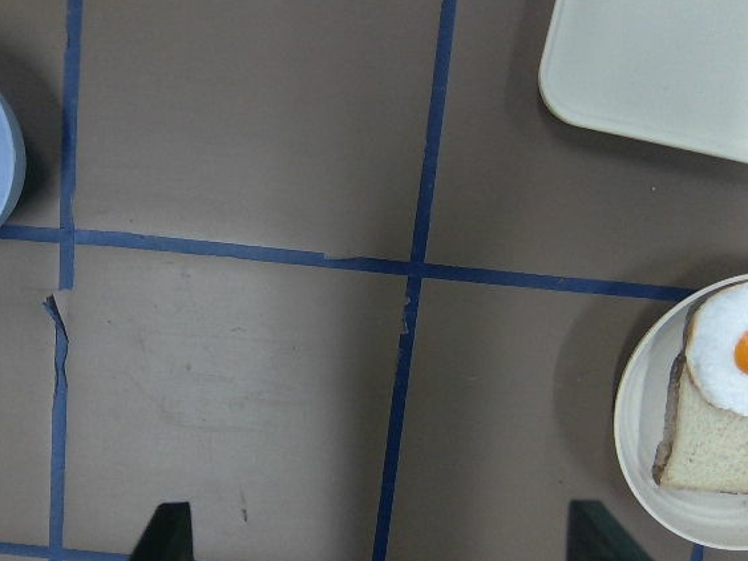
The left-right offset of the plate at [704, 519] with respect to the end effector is 10.2 inches right.
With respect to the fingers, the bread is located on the right.
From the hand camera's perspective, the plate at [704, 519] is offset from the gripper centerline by 5.3 inches down.
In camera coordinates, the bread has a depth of 16.9 inches.
